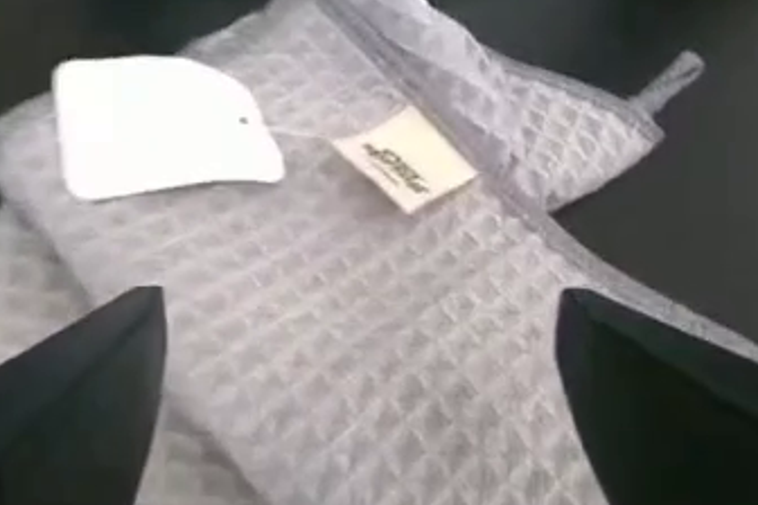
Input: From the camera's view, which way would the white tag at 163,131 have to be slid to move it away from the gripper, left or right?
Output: Left.
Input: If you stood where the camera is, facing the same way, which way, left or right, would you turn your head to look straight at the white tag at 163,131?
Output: Left.
